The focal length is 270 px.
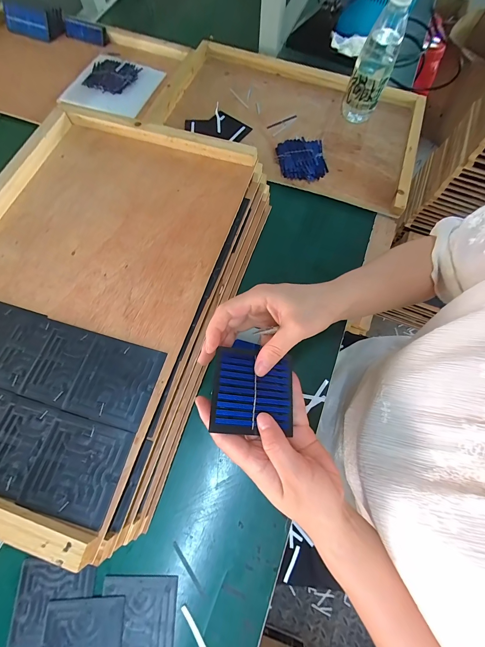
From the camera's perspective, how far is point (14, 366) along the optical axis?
0.928ft

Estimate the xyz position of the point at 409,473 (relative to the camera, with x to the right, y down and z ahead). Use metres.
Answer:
(0.146, 0.130, 0.239)

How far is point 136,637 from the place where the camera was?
0.287 meters

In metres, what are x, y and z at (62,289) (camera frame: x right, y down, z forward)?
(-0.207, -0.039, 0.316)

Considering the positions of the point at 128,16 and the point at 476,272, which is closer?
the point at 476,272

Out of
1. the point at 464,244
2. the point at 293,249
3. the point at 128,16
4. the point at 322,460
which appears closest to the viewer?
the point at 322,460

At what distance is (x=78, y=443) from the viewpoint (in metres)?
0.257

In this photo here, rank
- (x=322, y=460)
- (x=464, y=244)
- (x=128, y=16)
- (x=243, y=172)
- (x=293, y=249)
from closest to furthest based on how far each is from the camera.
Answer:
1. (x=322, y=460)
2. (x=464, y=244)
3. (x=243, y=172)
4. (x=293, y=249)
5. (x=128, y=16)

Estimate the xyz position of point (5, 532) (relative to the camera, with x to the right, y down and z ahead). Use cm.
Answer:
(-19.0, 16.7, 21.9)

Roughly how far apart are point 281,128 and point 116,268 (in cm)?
42.9

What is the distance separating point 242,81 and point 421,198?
77.4 centimetres

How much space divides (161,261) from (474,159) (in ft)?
3.348

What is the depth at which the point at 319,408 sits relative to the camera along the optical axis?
367 mm

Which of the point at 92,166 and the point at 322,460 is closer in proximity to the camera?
the point at 322,460

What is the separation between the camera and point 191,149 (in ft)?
1.242

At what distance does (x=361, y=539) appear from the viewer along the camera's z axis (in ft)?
0.808

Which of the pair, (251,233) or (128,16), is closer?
(251,233)

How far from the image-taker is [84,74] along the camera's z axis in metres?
0.555

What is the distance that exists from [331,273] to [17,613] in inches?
22.01

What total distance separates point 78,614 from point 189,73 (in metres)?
0.850

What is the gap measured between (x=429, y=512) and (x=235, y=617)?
248 millimetres

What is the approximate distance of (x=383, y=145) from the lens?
51.2 cm

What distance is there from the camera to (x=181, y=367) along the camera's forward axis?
300 mm
